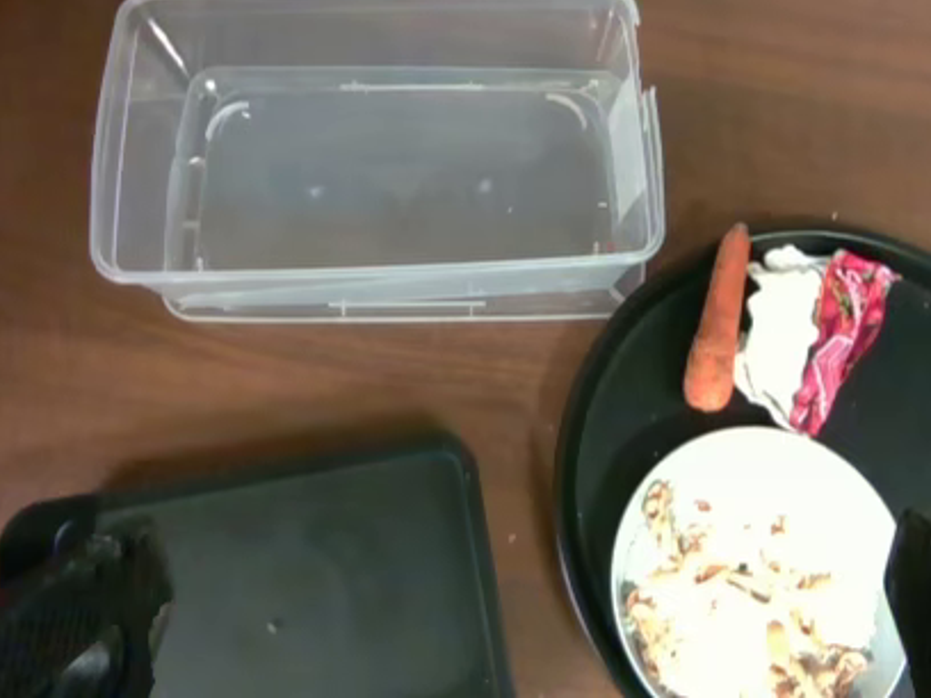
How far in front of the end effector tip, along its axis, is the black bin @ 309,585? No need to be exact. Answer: Approx. 10 in
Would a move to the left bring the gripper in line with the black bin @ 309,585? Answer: Yep
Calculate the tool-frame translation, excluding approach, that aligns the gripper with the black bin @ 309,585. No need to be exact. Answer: Left: 5 in, down: 11 in
